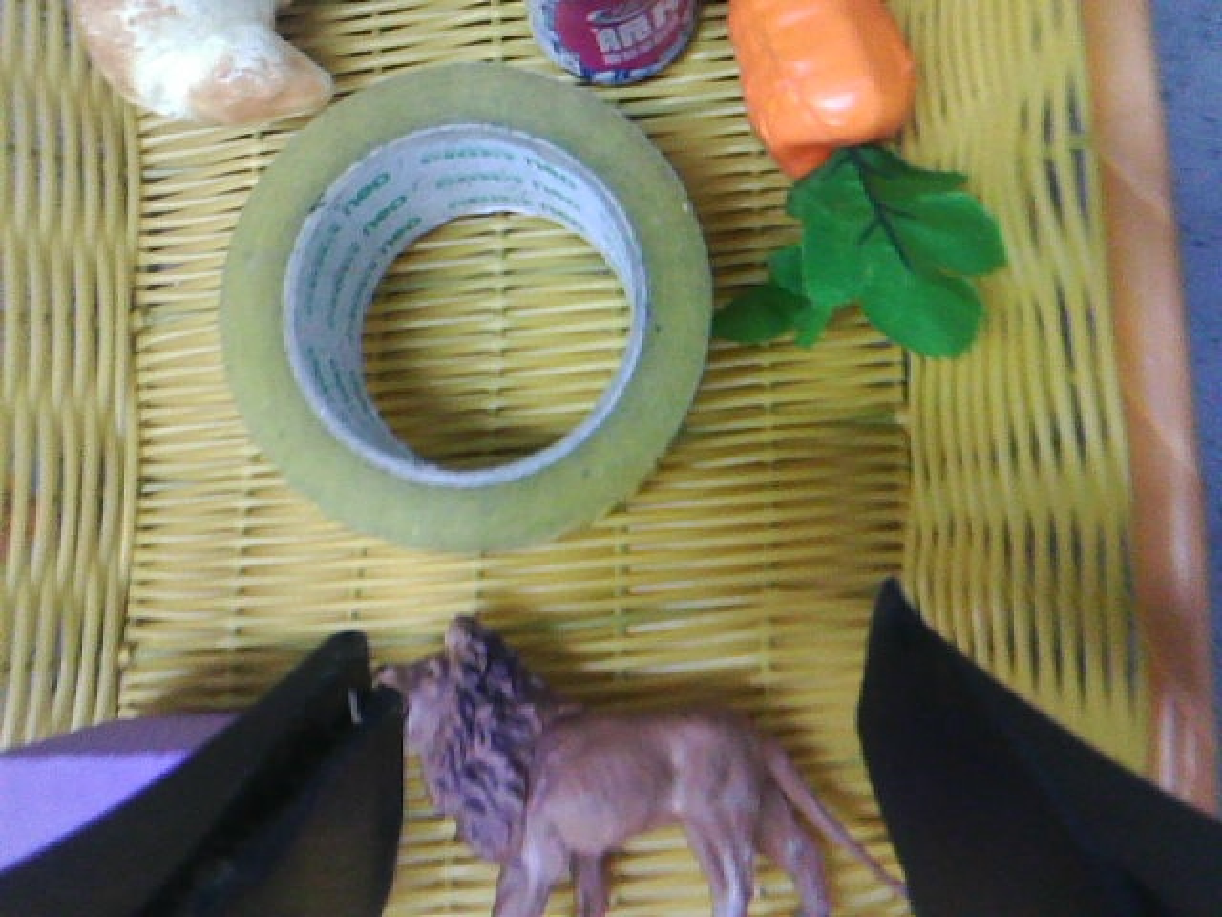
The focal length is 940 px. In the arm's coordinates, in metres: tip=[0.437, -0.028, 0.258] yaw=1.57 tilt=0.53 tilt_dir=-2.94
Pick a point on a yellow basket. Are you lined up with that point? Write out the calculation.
Yellow basket: at (1016, 476)
Where the gripper would land: (685, 635)
Gap right in the picture ~ 0.076 m
Gap up in the picture ~ 0.036 m
Picture right, in the arm's axes = (cos(yaw), sin(yaw)) = (cos(1.57), sin(1.57)) = (0.001, 1.000)
Picture up, in the arm's axes = (-sin(yaw), cos(yaw)) = (-1.000, 0.001)
Move = gap right * picture right + gap up * picture up = 0.076 * (0.001, 1.000) + 0.036 * (-1.000, 0.001) = (-0.036, 0.076) m
New position = tip + move = (0.437, -0.028) + (-0.036, 0.076) = (0.401, 0.048) m
Length of the move = sqrt((-0.036)**2 + 0.076**2) = 0.084 m
Lined up (within 0.02 m)? 0.084 >= 0.02, so no
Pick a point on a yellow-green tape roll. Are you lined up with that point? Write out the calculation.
Yellow-green tape roll: at (440, 144)
Where the gripper would land: (685, 635)
Gap right in the picture ~ -0.051 m
Gap up in the picture ~ 0.116 m
Picture right, in the arm's axes = (cos(yaw), sin(yaw)) = (cos(1.57), sin(1.57)) = (0.001, 1.000)
Picture up, in the arm's axes = (-sin(yaw), cos(yaw)) = (-1.000, 0.001)
Move = gap right * picture right + gap up * picture up = -0.051 * (0.001, 1.000) + 0.116 * (-1.000, 0.001) = (-0.116, -0.051) m
New position = tip + move = (0.437, -0.028) + (-0.116, -0.051) = (0.321, -0.079) m
Length of the move = sqrt((-0.116)**2 + (-0.051)**2) = 0.127 m
Lined up (within 0.02 m)? 0.127 >= 0.02, so no
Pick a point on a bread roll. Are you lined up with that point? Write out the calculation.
Bread roll: at (210, 62)
Where the gripper would land: (685, 635)
Gap right in the picture ~ -0.112 m
Gap up in the picture ~ 0.145 m
Picture right, in the arm's axes = (cos(yaw), sin(yaw)) = (cos(1.57), sin(1.57)) = (0.001, 1.000)
Picture up, in the arm's axes = (-sin(yaw), cos(yaw)) = (-1.000, 0.001)
Move = gap right * picture right + gap up * picture up = -0.112 * (0.001, 1.000) + 0.145 * (-1.000, 0.001) = (-0.145, -0.112) m
New position = tip + move = (0.437, -0.028) + (-0.145, -0.112) = (0.292, -0.140) m
Length of the move = sqrt((-0.145)**2 + (-0.112)**2) = 0.183 m
Lined up (within 0.02 m)? 0.183 >= 0.02, so no
